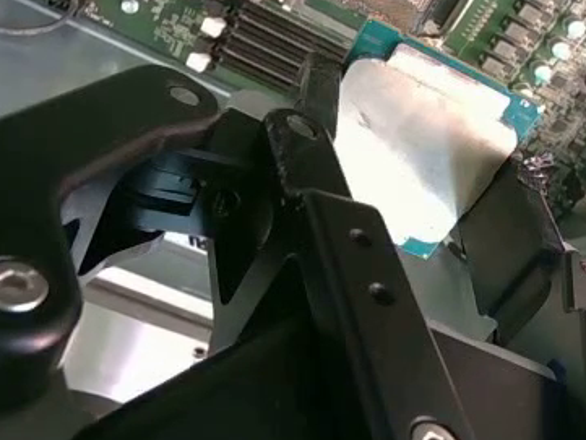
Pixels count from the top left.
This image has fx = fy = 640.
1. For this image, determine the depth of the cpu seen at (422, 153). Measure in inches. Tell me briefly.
From the viewpoint of this photo, the cpu seen at (422, 153) is 5.5 in away.
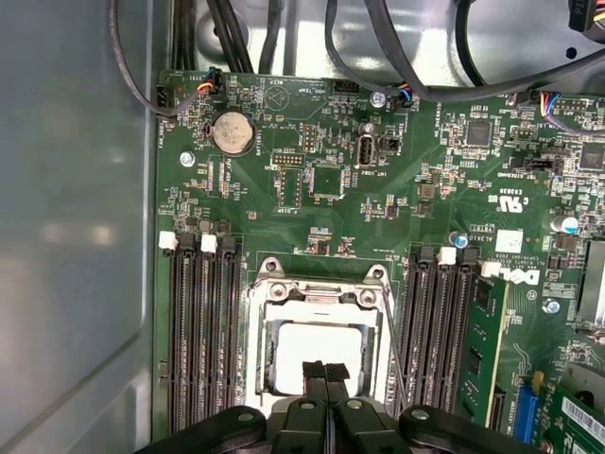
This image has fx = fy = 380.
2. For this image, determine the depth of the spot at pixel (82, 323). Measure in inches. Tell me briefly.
From the viewpoint of this photo, the spot at pixel (82, 323) is 5.6 in away.
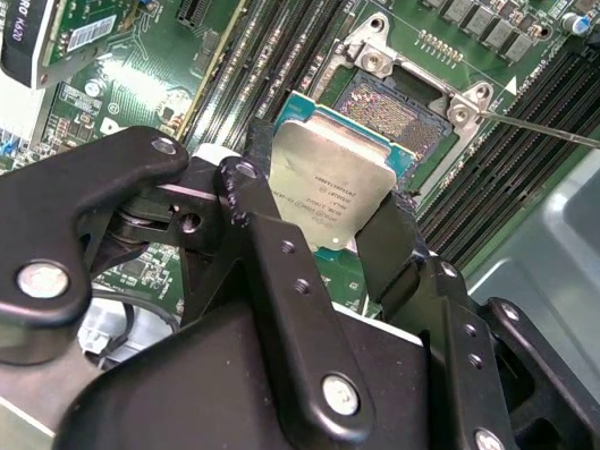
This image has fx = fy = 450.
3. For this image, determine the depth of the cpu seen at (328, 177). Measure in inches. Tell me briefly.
From the viewpoint of this photo, the cpu seen at (328, 177) is 5.8 in away.
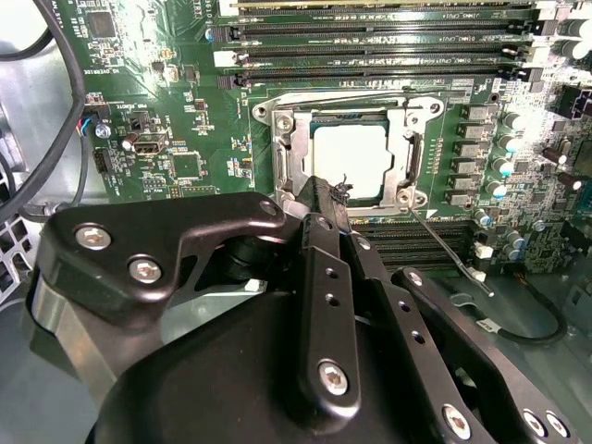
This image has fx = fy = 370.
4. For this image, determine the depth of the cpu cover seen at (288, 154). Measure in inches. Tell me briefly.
From the viewpoint of this photo, the cpu cover seen at (288, 154) is 8.0 in away.
